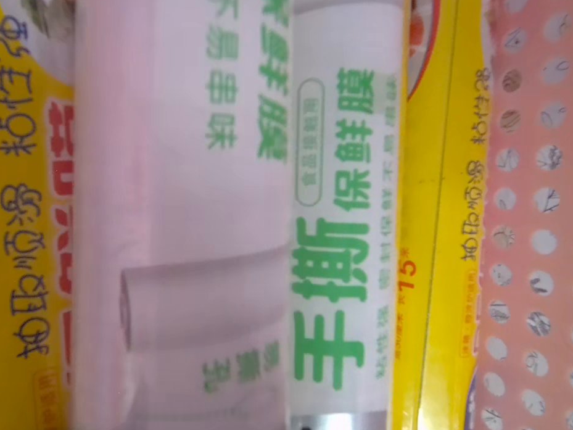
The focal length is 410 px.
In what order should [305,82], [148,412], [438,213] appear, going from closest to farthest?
[148,412], [305,82], [438,213]

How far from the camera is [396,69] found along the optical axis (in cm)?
12.1

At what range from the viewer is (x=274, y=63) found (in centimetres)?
8.6

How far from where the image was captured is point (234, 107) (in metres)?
0.079

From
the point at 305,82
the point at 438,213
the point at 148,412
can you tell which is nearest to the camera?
the point at 148,412

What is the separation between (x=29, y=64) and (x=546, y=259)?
188mm

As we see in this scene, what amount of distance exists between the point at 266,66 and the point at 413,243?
4.60 inches

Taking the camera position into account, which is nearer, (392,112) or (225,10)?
(225,10)

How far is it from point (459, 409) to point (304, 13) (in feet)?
0.538

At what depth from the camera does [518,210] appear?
189mm

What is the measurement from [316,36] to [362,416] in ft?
0.322

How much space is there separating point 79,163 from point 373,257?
0.081 metres

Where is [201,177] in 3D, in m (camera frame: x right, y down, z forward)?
(-0.016, -0.006, 0.076)

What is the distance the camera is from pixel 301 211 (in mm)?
118

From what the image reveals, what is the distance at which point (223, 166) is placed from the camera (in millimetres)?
78

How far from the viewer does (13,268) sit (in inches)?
3.18

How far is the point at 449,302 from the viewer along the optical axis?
0.616 ft

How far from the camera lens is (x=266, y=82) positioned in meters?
0.084

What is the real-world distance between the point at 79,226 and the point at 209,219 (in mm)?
26

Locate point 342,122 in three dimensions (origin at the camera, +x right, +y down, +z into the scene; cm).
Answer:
(1.3, -2.3, 11.7)

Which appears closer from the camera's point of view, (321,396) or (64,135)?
(64,135)

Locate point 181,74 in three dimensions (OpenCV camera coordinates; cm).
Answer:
(-2.0, -2.4, 7.4)

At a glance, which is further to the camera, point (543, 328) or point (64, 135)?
point (543, 328)
